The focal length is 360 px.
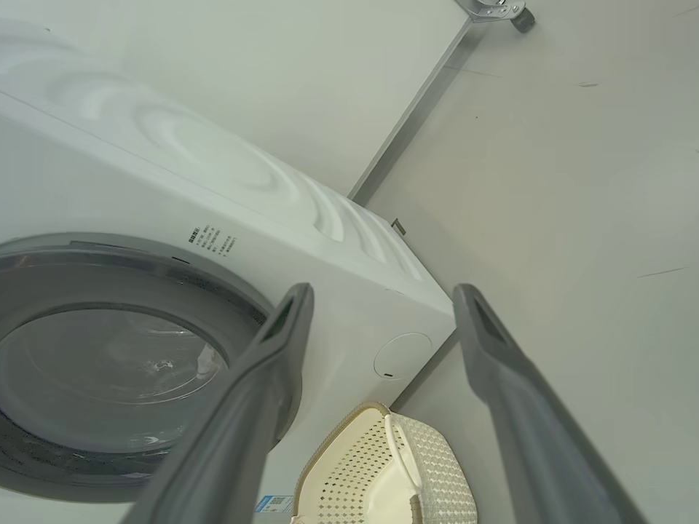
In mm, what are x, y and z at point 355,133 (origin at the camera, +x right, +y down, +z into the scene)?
(17, -336, 957)

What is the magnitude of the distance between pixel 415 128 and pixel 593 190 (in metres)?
0.659

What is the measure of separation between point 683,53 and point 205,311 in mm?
713

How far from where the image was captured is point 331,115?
0.925 metres

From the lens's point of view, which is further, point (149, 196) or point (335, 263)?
point (335, 263)

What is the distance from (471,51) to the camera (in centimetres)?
96.3

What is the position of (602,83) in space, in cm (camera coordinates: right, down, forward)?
(40.3, -28.6, 55.2)

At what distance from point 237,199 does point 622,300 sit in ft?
1.591

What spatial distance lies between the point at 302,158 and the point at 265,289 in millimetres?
591

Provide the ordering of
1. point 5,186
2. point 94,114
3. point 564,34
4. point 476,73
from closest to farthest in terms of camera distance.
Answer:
1. point 5,186
2. point 94,114
3. point 564,34
4. point 476,73

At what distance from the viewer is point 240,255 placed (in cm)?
42.8

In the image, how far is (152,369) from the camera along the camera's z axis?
550mm

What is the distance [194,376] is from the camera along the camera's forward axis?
586 mm

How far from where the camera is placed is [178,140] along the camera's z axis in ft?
1.732

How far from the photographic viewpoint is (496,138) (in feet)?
2.373

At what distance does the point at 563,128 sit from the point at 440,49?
461mm

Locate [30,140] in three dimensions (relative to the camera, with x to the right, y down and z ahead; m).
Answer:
(-0.290, -0.110, 0.334)

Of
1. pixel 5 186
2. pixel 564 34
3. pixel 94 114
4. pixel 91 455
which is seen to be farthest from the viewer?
pixel 564 34

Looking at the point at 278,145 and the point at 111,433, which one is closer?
the point at 111,433

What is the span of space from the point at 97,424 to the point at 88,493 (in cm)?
9.6

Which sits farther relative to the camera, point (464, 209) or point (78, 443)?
point (464, 209)

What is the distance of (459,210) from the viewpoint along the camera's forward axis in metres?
0.734

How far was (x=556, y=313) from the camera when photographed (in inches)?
18.18
